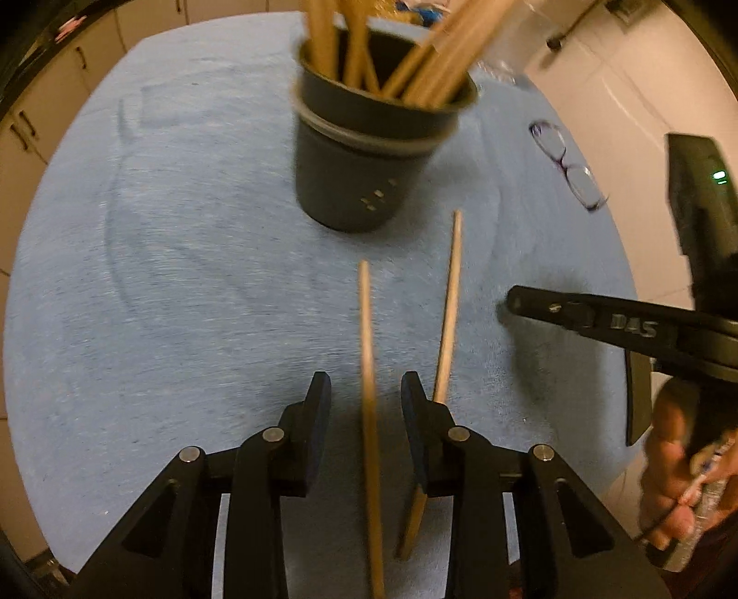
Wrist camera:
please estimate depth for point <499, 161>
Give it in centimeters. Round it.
Around 22 cm.
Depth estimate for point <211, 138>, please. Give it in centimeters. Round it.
16 cm or so.
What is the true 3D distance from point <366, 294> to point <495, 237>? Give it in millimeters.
Roughly 116 mm in a straight line.
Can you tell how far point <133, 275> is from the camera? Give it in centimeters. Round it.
13 cm.
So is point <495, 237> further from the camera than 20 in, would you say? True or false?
false
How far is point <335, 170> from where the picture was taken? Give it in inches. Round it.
I'd say 5 in.
